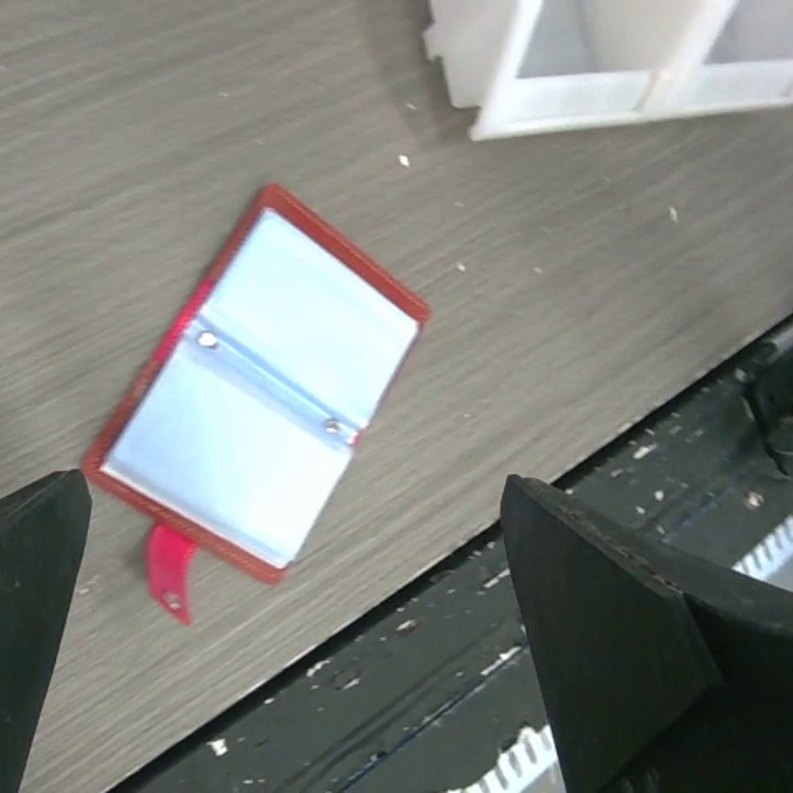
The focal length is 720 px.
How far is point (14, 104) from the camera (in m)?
0.299
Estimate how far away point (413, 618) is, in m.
0.360
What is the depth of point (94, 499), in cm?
30.6
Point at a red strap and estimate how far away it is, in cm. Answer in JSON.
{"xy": [172, 549], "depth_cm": 31.2}
